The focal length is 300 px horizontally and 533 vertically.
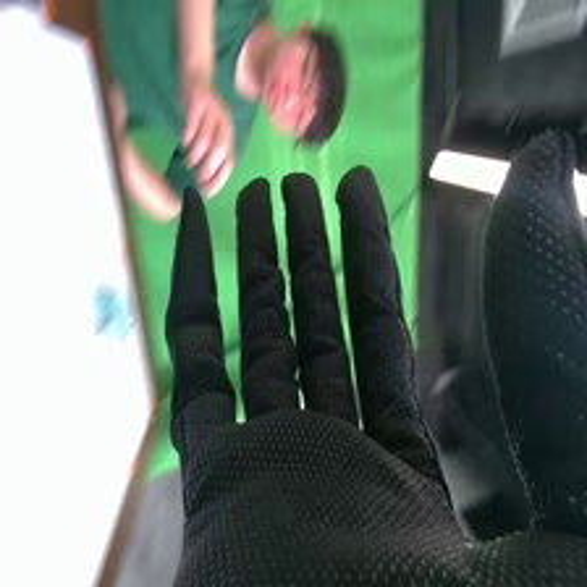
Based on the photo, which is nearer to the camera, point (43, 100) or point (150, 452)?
point (43, 100)

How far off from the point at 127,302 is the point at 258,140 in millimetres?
1190

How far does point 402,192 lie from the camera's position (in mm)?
1740

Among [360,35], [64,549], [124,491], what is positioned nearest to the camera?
[64,549]

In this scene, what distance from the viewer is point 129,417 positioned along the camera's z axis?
1.274 ft

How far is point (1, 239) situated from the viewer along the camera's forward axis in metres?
0.22

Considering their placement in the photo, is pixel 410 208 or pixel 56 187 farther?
pixel 410 208

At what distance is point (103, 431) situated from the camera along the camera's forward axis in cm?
32.8

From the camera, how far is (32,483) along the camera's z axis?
0.23 meters

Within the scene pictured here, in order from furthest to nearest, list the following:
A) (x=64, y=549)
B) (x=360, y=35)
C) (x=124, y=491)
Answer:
(x=360, y=35), (x=124, y=491), (x=64, y=549)

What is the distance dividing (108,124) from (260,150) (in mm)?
1160

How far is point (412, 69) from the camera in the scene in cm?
162.1

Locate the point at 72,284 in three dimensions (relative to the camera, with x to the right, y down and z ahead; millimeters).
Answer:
(-227, -4, 297)

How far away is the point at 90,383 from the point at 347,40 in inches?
59.58

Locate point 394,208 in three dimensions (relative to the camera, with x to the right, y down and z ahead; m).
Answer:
(0.579, -0.276, 1.748)

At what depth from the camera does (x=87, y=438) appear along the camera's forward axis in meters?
0.30

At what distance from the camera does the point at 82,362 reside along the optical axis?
0.991 feet

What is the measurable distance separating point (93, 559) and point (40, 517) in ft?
0.24

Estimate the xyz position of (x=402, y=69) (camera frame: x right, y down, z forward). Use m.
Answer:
(0.577, -0.681, 1.608)

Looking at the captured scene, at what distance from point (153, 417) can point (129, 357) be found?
0.273ft

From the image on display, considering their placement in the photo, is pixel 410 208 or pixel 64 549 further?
pixel 410 208

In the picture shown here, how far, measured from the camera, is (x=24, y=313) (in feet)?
0.77

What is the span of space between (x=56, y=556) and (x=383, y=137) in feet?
5.53
